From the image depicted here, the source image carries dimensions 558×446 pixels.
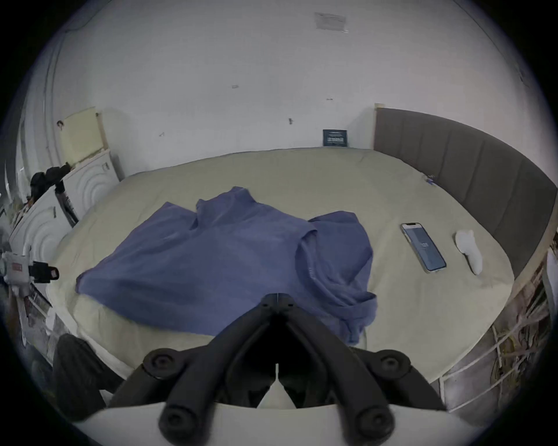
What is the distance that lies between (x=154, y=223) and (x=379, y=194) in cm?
67.9

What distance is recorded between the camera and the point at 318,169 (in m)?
0.637

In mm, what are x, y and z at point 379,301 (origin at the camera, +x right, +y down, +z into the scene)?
(161, 125, 215)

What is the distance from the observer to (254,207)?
41.1 centimetres

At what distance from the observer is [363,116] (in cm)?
91.3

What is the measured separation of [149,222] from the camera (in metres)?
0.401

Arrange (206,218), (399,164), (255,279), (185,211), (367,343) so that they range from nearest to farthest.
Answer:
1. (367,343)
2. (255,279)
3. (206,218)
4. (185,211)
5. (399,164)

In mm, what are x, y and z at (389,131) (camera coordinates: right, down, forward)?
(645, -539, 731)

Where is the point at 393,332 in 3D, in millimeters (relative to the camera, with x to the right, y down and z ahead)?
(170, 162, 170)

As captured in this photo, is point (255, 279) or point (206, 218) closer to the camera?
point (255, 279)

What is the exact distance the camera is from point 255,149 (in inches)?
42.52

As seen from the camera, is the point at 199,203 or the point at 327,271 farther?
the point at 199,203

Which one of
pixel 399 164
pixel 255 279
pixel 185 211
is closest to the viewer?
pixel 255 279

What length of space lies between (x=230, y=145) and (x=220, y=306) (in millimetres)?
1099

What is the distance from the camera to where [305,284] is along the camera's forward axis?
236 millimetres

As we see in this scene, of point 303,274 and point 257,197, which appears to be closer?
point 303,274

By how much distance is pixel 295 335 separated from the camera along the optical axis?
0.219ft

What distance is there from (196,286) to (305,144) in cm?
110.0

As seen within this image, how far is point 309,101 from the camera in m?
0.879

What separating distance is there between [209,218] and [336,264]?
0.980 ft

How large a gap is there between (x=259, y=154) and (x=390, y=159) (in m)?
0.729

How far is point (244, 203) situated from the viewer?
1.377ft

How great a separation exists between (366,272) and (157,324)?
14.20 inches
